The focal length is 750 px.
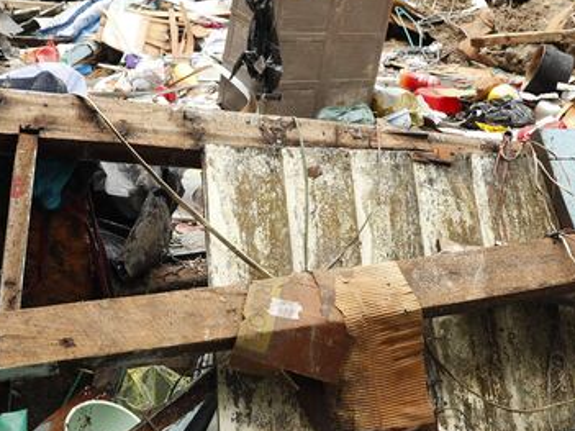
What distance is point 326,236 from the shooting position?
8.93ft

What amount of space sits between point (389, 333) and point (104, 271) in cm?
149

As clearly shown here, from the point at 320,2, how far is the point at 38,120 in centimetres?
237

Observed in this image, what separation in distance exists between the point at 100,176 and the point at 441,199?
1.54m

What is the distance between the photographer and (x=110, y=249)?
11.5 ft

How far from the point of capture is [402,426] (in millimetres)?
2359

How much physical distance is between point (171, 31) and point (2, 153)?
406 cm

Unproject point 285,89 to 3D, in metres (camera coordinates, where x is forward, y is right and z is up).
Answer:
(4.62, -0.01, 0.79)

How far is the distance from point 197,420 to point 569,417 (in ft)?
4.25

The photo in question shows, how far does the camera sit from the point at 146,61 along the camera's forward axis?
6.01 metres

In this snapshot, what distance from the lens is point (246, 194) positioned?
2.67 metres

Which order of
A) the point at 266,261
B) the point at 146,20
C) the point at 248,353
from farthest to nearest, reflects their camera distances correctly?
1. the point at 146,20
2. the point at 266,261
3. the point at 248,353

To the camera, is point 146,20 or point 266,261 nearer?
point 266,261

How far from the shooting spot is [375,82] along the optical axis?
5.22 m

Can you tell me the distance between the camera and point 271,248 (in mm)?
2639

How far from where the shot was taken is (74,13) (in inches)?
272

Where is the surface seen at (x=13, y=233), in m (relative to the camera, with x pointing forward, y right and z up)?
(2.47, -0.90, -0.06)

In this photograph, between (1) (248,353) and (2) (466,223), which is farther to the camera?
(2) (466,223)

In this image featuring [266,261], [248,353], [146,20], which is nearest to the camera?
[248,353]

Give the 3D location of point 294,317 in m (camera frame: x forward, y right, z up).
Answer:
(2.21, 0.02, -0.29)

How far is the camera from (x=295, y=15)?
175 inches

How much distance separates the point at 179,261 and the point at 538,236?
171 centimetres

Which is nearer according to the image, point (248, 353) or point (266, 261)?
point (248, 353)
